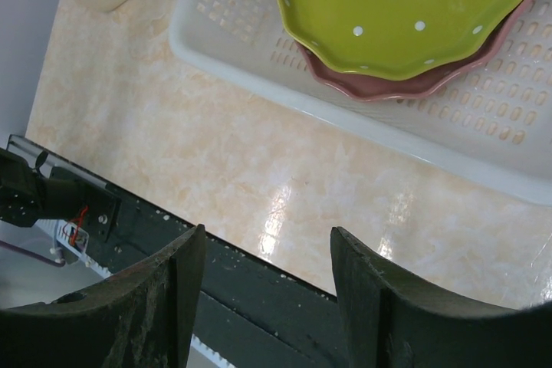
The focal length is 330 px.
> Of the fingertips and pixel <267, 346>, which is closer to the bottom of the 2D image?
Pixel <267, 346> is nearer the bottom of the 2D image than the fingertips.
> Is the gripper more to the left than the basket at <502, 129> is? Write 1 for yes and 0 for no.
1
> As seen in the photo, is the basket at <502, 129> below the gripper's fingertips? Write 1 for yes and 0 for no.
0.
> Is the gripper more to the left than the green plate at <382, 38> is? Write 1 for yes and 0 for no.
1
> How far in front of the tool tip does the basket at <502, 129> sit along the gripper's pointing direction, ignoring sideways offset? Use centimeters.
11.7 cm in the pointing direction.
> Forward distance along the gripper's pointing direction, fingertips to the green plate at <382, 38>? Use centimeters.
That'd be 18.0 cm.
